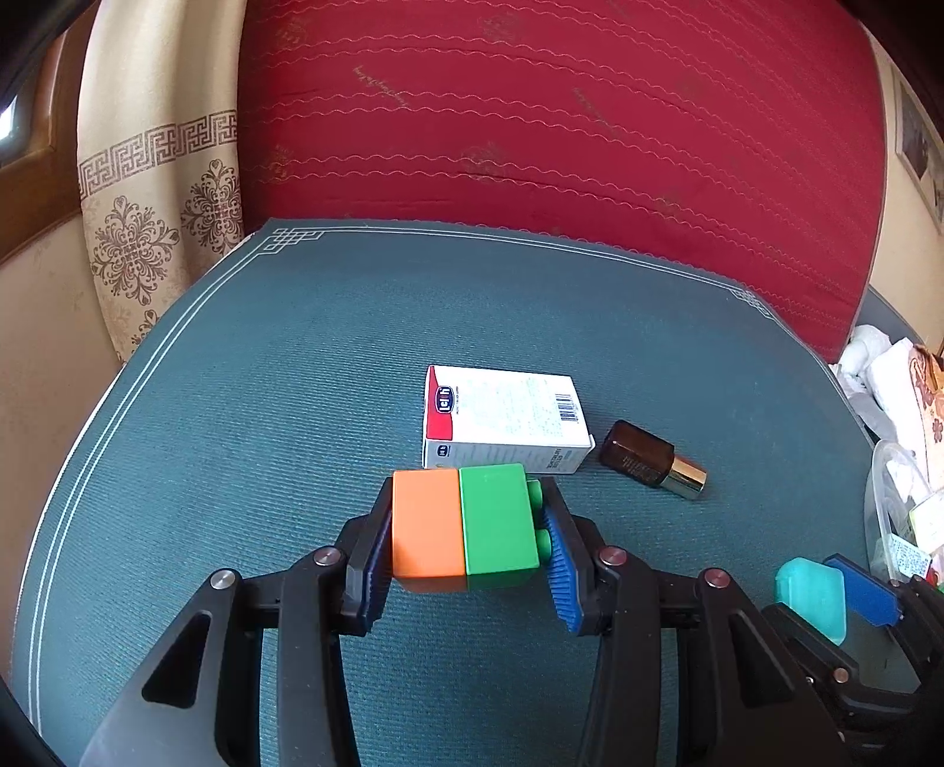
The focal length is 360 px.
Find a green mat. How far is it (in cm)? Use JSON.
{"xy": [236, 413], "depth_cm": 17.1}
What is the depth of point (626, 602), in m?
0.060
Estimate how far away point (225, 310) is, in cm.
24.1
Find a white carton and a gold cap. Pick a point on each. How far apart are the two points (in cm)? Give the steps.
White carton: pixel (502, 419), depth ~ 15.6 cm
Gold cap: pixel (685, 478), depth ~ 15.4 cm
Offset in the image plane ~ 10.0 cm
Depth offset = 15.6 - 15.4 = 0.2 cm
Distance = sqrt(offset in the image plane**2 + depth offset**2) = sqrt(10.0**2 + 0.2**2) = 10.0 cm
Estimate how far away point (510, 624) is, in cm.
11.5
